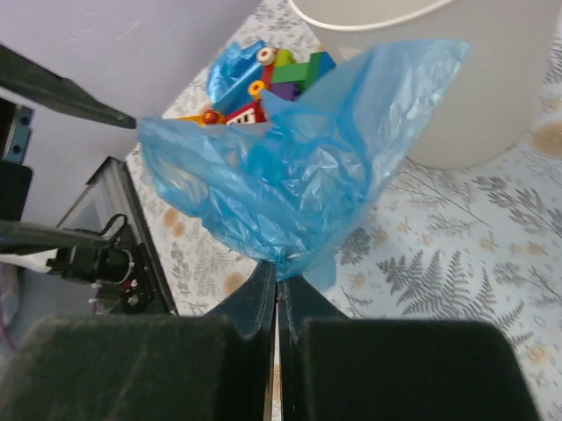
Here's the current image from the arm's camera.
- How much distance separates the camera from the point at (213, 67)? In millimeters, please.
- 661 millimeters
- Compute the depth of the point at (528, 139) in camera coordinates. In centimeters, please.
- 36.3 centimeters
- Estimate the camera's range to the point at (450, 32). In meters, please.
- 0.204 meters
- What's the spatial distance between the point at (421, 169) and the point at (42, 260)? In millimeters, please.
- 559 millimeters
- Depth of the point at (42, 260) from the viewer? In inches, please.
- 20.5 inches
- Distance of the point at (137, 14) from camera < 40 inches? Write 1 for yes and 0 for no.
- 1
